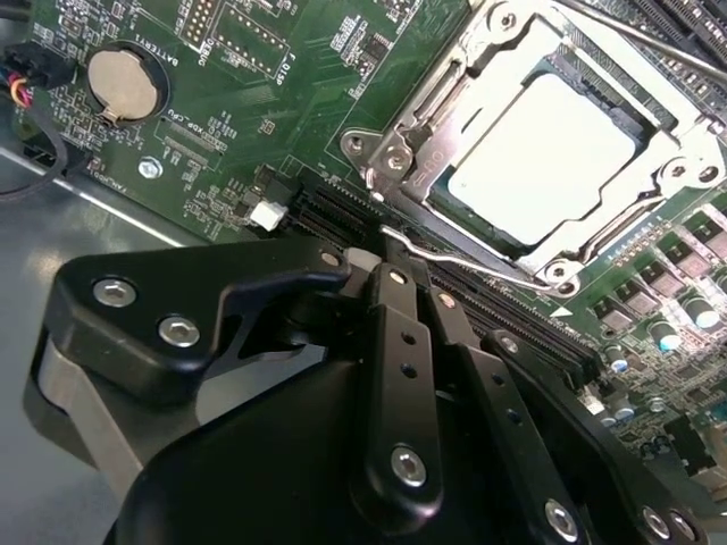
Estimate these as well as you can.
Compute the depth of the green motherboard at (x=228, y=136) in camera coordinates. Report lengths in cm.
14.2 cm.
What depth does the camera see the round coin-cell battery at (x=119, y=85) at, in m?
0.129 m.
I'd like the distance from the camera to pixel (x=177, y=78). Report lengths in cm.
13.3 cm.
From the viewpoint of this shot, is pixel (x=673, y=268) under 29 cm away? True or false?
True.
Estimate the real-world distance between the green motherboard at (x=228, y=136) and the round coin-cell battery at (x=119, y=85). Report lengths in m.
0.033 m.
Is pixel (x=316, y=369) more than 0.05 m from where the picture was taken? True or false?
True.
